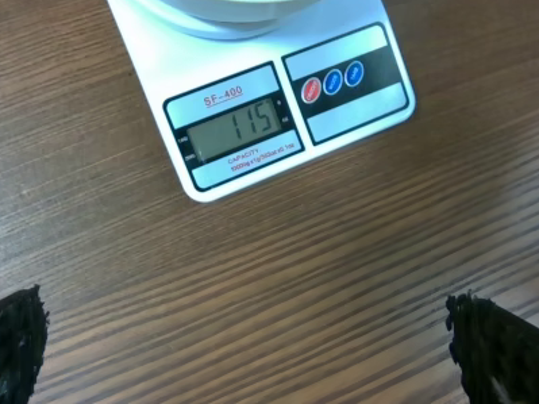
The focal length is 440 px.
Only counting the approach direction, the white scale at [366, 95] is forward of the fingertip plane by 18 cm.
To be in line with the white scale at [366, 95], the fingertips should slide 6 cm right.
